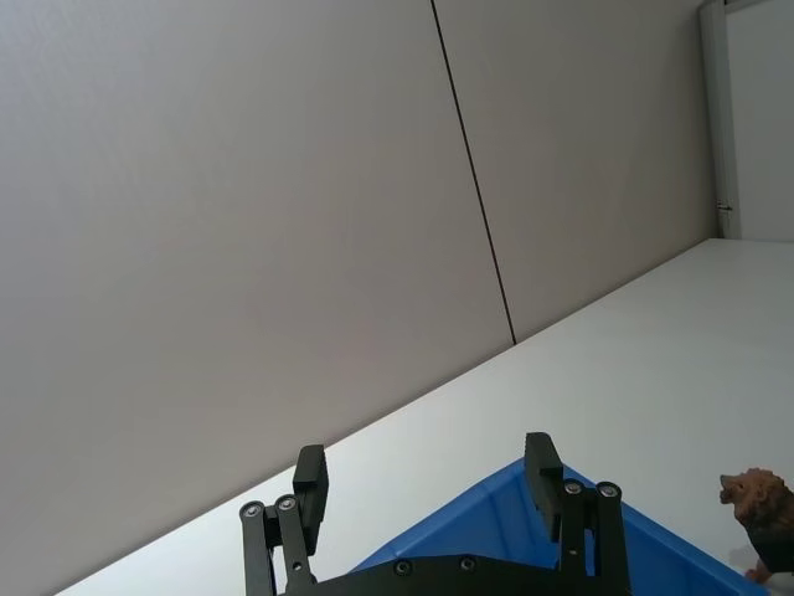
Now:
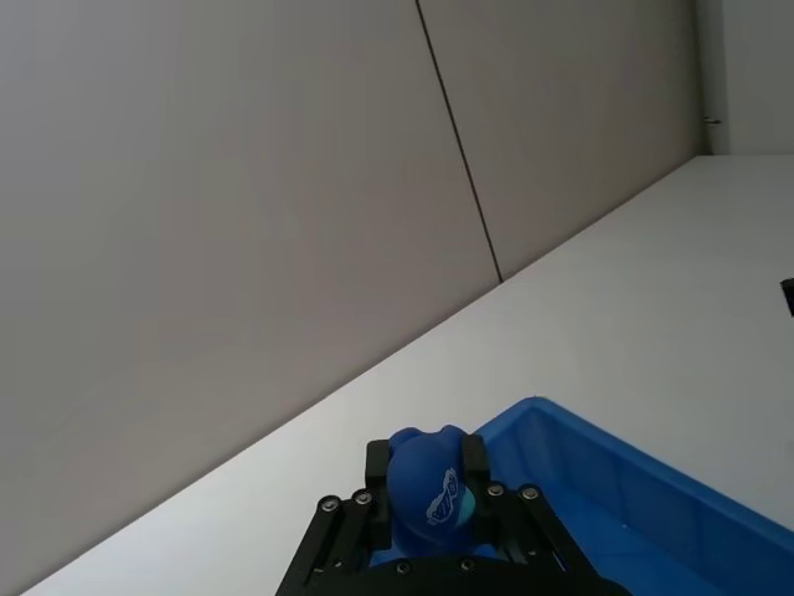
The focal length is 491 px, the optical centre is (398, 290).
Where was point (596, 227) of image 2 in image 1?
[608, 299]
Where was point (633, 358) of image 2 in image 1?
[636, 427]
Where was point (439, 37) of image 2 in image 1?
[470, 117]
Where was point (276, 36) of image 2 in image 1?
[325, 108]
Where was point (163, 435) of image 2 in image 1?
[180, 463]
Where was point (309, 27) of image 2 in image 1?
[355, 102]
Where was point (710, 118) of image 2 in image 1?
[722, 204]
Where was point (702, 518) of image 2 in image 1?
[691, 580]
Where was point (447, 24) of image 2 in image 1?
[477, 106]
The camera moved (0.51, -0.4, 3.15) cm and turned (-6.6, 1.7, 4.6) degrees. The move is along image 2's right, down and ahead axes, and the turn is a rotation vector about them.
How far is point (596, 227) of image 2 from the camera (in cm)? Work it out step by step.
In image 1: (608, 299)
Lens distortion: small
With the camera's turn undone = (608, 299) rotated by (6.6, -1.7, -4.6) degrees = (590, 226)
Disparity in x = 590 − 596 = -6 px, too small to triangulate
Depth ≈ 67.1 cm
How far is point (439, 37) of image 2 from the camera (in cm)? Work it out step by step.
In image 1: (470, 117)
Lens distortion: small
With the camera's turn undone = (470, 117) rotated by (6.6, -1.7, -4.6) degrees = (441, 46)
Disparity in y = 46 − 37 = 9 px, too small to triangulate
Depth ≈ 51.9 cm
